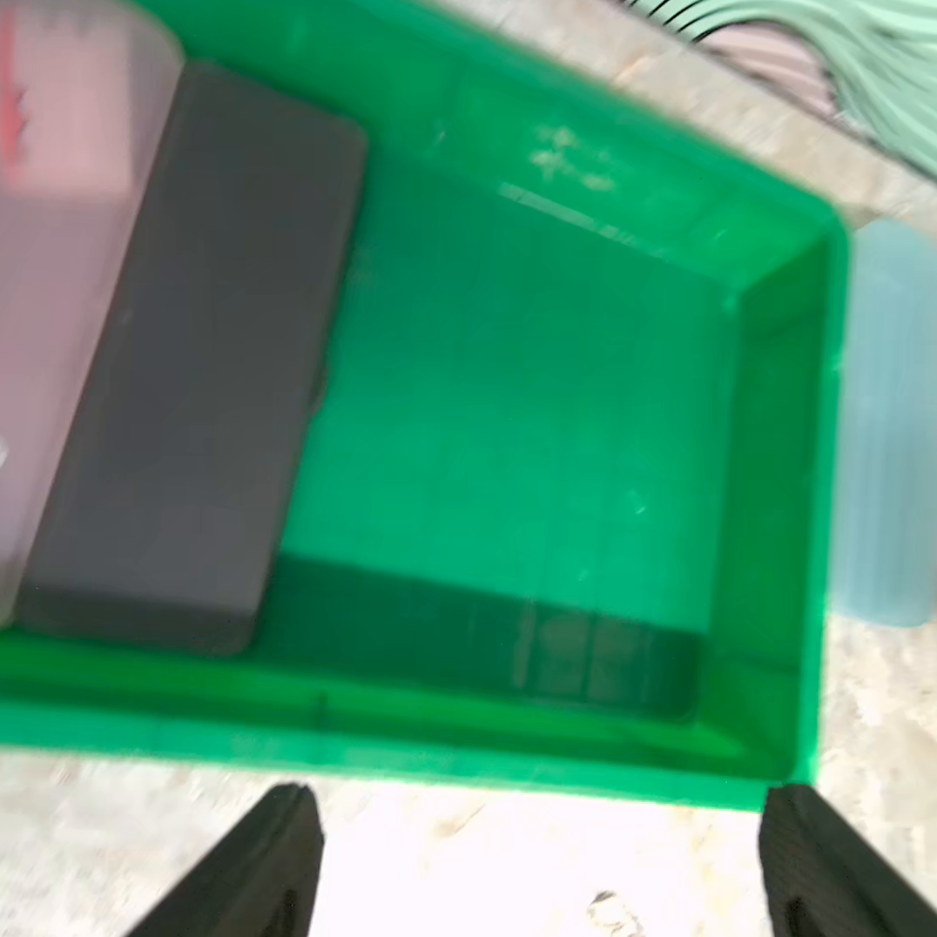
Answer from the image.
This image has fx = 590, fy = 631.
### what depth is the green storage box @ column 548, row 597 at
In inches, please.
10.2 inches

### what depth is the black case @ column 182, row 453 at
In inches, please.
7.7 inches

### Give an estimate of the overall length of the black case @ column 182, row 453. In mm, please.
191 millimeters

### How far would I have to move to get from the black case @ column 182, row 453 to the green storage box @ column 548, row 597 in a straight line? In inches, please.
5.9 inches

